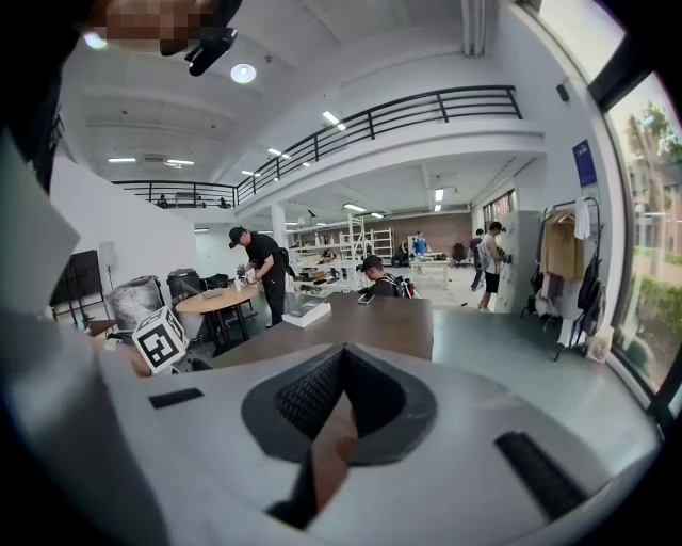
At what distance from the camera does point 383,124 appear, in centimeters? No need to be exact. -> Roughly 221 cm
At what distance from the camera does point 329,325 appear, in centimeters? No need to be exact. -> Roughly 84 cm
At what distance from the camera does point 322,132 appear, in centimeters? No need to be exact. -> Roughly 278 cm
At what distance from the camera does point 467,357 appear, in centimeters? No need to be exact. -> Roughly 139 cm
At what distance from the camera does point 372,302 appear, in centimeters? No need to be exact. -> Roughly 112 cm
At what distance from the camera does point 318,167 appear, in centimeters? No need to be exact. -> Roughly 275 cm
